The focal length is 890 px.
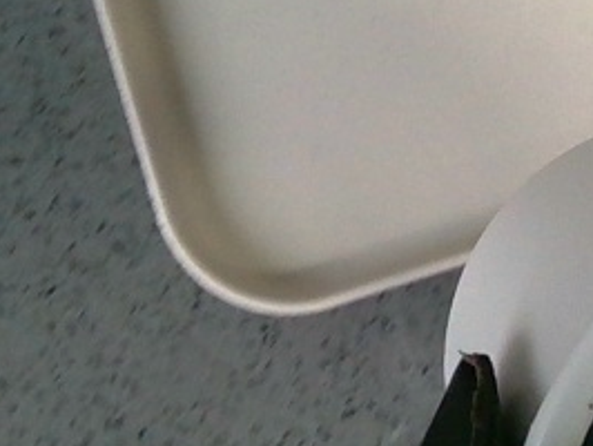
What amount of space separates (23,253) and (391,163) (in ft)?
0.32

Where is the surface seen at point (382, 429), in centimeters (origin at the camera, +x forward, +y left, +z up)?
(22.9, -2.2, -5.3)

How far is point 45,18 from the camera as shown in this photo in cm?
24.1

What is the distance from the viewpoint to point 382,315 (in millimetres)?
231

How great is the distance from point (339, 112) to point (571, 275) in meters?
0.15

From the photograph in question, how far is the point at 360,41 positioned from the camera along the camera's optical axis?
23.6 centimetres

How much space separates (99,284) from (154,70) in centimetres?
5.7

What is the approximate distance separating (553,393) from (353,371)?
0.16 m

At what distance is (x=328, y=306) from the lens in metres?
0.22

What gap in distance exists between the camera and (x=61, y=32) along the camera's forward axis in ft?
0.79

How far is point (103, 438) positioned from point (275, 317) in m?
0.05

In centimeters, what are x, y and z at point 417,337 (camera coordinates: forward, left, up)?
(23.0, -3.2, -3.0)

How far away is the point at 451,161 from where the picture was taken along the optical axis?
0.23m

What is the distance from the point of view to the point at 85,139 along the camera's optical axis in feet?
0.78

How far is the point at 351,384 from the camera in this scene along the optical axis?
0.23 meters

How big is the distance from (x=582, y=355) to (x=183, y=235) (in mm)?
161

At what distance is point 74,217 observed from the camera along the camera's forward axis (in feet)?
0.78

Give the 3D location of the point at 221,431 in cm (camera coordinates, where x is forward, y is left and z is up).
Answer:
(23.1, 1.8, -5.3)
